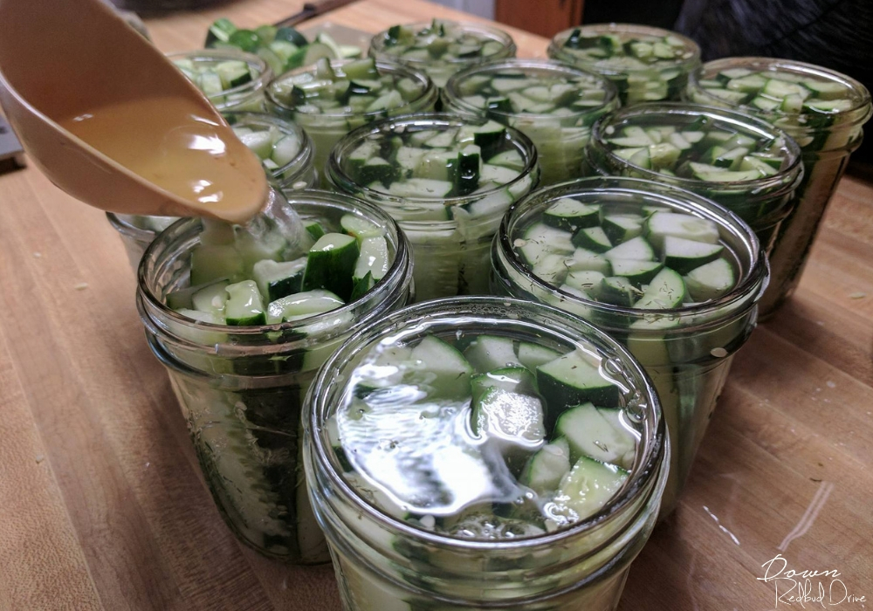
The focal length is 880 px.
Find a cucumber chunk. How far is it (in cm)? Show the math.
Location: (574, 381)
Opposite edges: (536, 371), (618, 392)
Size in pixels = √((618 - 536)² + (392 - 371)²) = 85 px
Actual size ≈ 2.1 cm
Distance = focal length · actual size / size in pixels = 880 · 2.1 / 85 = 21.7 cm
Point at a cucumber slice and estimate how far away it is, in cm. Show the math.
Location: (596, 435)
Opposite edges: (559, 417), (634, 453)
Size in pixels = √((634 - 559)² + (453 - 417)²) = 83 px
Actual size ≈ 1.9 cm
Distance = focal length · actual size / size in pixels = 880 · 1.9 / 83 = 20.1 cm
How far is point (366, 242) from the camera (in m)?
0.264
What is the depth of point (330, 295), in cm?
24.8
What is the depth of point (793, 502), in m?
0.291
